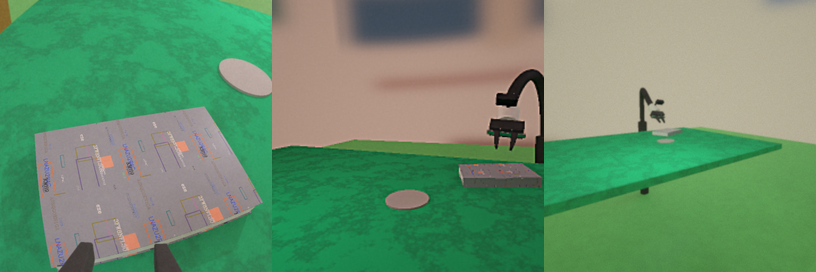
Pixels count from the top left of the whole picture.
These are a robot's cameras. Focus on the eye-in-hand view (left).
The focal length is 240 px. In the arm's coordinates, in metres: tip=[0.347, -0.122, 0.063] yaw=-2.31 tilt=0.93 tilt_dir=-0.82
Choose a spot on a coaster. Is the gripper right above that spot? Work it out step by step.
Coaster: at (246, 78)
Where the gripper would land, going straight down: (120, 269)
Error right in the image: about 0.191 m
Error up in the image: about 0.284 m
Image right, in the arm's axes = (cos(yaw), sin(yaw)) = (cos(-2.31), sin(-2.31)) = (-0.674, -0.739)
Image up, in the arm's axes = (-sin(yaw), cos(yaw)) = (0.739, -0.674)
Move = error right * image right + error up * image up = 0.191 * (-0.674, -0.739) + 0.284 * (0.739, -0.674) = (0.081, -0.333) m
New position = tip + move = (0.347, -0.122) + (0.081, -0.333) = (0.428, -0.455) m
Distance to move = sqrt(0.081^2 + (-0.333)^2) = 0.343 m
Lined up (within 0.02 m)? 0.343 >= 0.02, so no
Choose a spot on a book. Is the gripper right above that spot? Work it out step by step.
Book: at (138, 183)
Where the gripper would land, going straight down: (120, 269)
Error right in the image: about 0.012 m
Error up in the image: about 0.070 m
Image right, in the arm's axes = (cos(yaw), sin(yaw)) = (cos(-2.31), sin(-2.31)) = (-0.674, -0.739)
Image up, in the arm's axes = (-sin(yaw), cos(yaw)) = (0.739, -0.674)
Move = error right * image right + error up * image up = 0.012 * (-0.674, -0.739) + 0.070 * (0.739, -0.674) = (0.044, -0.056) m
New position = tip + move = (0.347, -0.122) + (0.044, -0.056) = (0.391, -0.178) m
Distance to move = sqrt(0.044^2 + (-0.056)^2) = 0.071 m
Lined up (within 0.02 m)? 0.071 >= 0.02, so no
